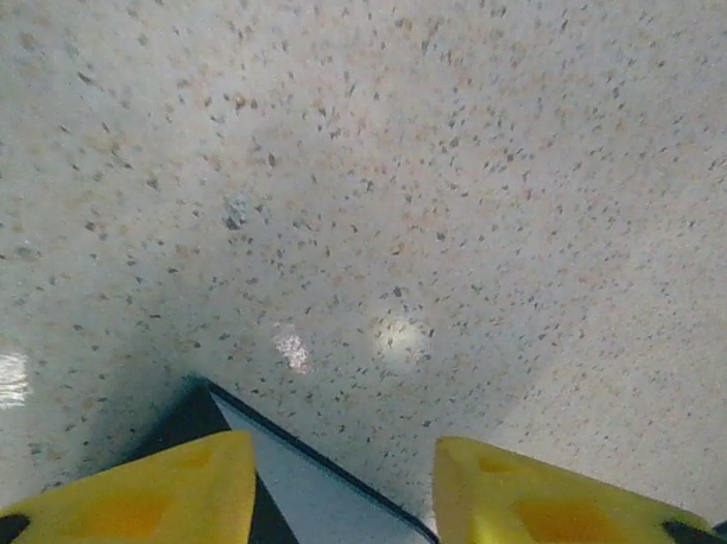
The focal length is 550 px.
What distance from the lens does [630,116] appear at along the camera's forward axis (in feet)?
0.779

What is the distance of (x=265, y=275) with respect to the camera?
0.572ft

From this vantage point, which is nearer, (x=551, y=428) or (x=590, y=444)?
(x=551, y=428)

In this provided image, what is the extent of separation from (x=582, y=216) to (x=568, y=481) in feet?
0.638

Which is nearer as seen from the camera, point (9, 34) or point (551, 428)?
point (9, 34)

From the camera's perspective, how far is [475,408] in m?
0.261

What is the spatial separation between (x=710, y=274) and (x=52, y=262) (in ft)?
1.141

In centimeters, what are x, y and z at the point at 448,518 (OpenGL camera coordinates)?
(1.3, -3.8, -8.6)

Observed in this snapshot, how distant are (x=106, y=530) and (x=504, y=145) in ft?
0.594

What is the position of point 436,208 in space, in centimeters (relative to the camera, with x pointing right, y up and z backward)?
(2.6, 2.3, -20.1)

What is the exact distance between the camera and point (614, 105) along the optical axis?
0.230 meters

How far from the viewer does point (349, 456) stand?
22.9 centimetres

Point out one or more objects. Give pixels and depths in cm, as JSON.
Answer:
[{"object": "table", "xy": [377, 140], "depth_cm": 17.6}]

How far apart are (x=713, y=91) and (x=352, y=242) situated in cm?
20.0

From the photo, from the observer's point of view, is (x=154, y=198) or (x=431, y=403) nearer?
(x=154, y=198)

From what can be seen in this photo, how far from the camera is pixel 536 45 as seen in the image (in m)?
0.196

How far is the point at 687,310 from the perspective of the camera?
334 millimetres

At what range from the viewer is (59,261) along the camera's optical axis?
14.0 cm
